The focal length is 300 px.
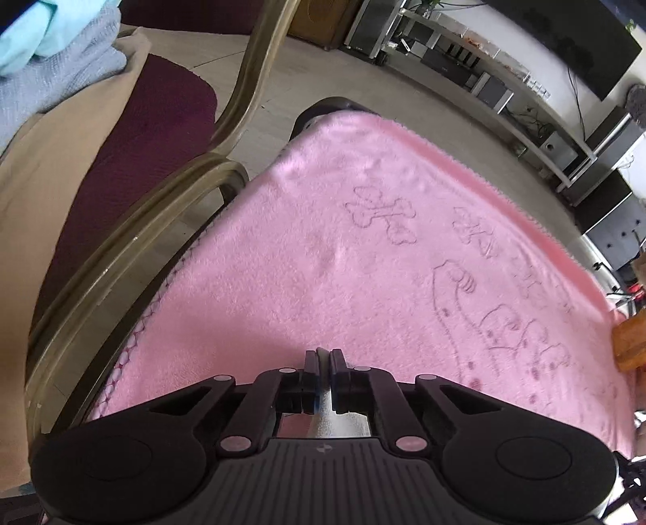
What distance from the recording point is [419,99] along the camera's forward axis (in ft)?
4.980

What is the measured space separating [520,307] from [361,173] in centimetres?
21.1

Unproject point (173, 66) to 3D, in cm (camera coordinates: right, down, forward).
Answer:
(-14.3, -20.5, 19.9)

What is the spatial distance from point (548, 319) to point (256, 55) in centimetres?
40.9

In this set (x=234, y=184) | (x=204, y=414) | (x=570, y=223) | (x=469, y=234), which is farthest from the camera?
(x=570, y=223)

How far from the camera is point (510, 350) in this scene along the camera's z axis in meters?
0.231

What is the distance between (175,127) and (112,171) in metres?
0.064

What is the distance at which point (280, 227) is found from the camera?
8.27 inches

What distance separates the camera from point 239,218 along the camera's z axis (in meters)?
0.202

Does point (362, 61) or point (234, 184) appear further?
point (362, 61)

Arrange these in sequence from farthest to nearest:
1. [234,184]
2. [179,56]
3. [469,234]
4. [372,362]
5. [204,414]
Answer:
[179,56] → [469,234] → [234,184] → [372,362] → [204,414]

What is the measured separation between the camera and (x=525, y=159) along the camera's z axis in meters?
1.748

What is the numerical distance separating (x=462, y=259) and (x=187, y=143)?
0.256m

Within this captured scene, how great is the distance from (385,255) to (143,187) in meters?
0.182

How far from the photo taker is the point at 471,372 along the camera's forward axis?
0.204m

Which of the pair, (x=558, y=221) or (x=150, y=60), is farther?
(x=558, y=221)

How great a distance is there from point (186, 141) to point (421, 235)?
0.694 feet

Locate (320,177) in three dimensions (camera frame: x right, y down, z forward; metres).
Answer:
(-0.005, -0.094, 0.251)

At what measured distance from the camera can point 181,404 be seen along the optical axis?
0.256 ft

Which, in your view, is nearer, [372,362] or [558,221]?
[372,362]

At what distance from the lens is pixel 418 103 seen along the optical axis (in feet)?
4.846

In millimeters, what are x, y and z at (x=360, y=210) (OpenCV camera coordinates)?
(29, -63, 246)

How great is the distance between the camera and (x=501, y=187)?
1.311 metres
